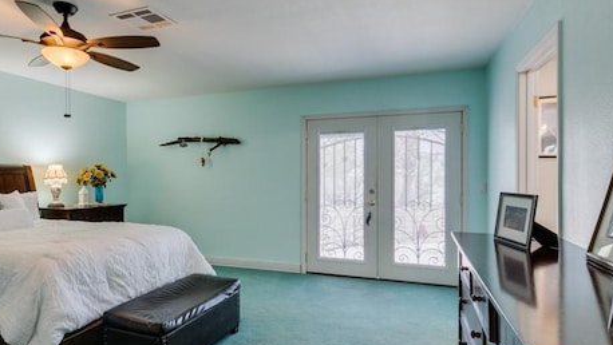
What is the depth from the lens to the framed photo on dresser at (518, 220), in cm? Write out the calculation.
Edge pixels: (518, 193), (511, 244)
Actual size parallel to the image plane: about 23.5 cm
Size in pixels = sqrt((518 - 511)^2 + (244 - 193)^2) = 51 px
Focal length: about 390 px
Distance = focal length * actual size / size in pixels = 390 * 23.5 / 51 = 179.7 cm
